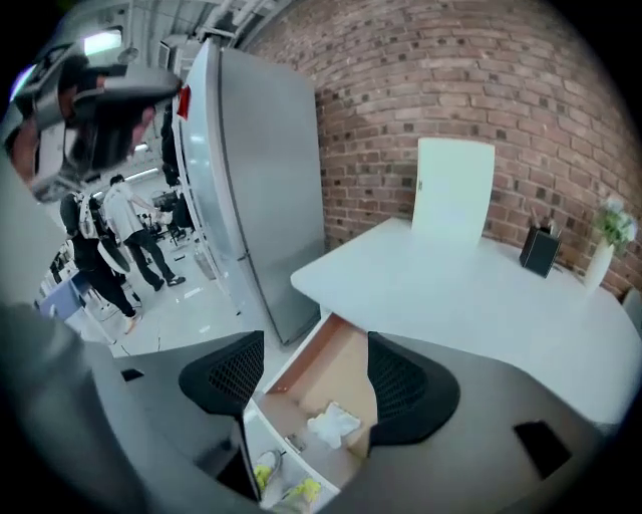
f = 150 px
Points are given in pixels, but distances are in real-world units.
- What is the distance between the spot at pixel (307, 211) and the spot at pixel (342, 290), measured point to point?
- 57.5cm
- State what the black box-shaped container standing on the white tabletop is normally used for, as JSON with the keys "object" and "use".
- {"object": "pen holder", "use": "keeping pens and other stationery upright and within reach"}
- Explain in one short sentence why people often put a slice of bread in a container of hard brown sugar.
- The sugar takes up moisture from the bread and becomes soft again.
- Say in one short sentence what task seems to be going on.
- A gripper seems to be putting a white cloth-like item into an open drawer or taking it out.
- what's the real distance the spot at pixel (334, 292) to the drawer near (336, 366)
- 27.4cm
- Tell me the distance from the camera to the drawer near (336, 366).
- 37.0cm
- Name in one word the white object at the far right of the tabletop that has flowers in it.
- Vase
